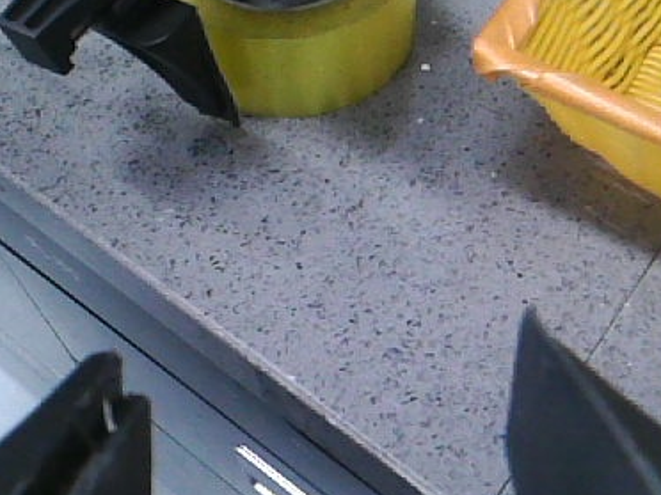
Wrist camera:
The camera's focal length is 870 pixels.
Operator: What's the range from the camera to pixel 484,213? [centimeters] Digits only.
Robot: 34
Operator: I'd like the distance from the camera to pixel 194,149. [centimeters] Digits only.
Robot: 36
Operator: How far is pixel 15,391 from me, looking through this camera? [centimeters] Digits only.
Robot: 118
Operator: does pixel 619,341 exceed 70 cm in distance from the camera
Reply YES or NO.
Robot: NO
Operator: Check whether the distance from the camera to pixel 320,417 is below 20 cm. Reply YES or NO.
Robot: NO
